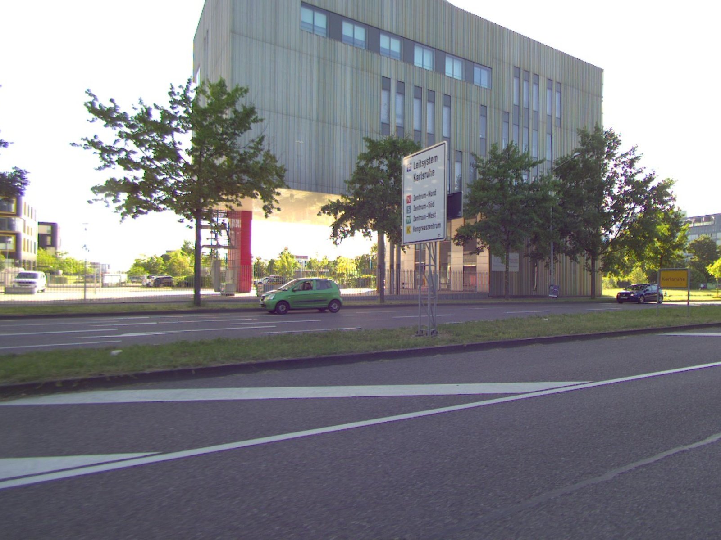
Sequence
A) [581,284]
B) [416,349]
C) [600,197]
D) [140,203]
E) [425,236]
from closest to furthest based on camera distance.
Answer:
[416,349]
[425,236]
[140,203]
[600,197]
[581,284]

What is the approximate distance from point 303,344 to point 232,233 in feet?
120

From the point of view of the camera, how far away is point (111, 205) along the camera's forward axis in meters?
19.2

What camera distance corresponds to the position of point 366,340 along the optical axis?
26.1 feet

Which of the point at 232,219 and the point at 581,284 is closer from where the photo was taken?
the point at 232,219

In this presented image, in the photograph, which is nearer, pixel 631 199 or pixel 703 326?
pixel 703 326

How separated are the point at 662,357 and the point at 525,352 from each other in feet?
7.80

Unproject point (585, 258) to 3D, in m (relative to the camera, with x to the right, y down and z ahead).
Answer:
(19.11, -0.91, 36.49)

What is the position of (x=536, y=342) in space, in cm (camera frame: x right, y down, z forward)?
(375, 147, 918)

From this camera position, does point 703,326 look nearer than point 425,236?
No

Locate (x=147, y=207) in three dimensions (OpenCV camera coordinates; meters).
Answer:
(-10.58, -2.98, 23.02)

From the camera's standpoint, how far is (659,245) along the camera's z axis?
38378 millimetres

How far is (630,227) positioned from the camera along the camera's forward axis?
32.8 metres

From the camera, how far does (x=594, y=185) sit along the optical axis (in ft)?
109

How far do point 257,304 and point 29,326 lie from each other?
927 cm

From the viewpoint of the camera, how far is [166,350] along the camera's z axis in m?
6.91

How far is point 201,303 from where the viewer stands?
65.7 feet

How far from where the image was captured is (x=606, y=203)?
32.5 meters

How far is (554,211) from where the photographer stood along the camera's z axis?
94.9 ft

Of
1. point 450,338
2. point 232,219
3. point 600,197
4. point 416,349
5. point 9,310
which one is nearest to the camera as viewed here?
point 416,349

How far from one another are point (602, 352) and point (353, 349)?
4802 mm

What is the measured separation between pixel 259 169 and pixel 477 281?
24049mm

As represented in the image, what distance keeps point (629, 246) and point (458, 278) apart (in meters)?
15.1
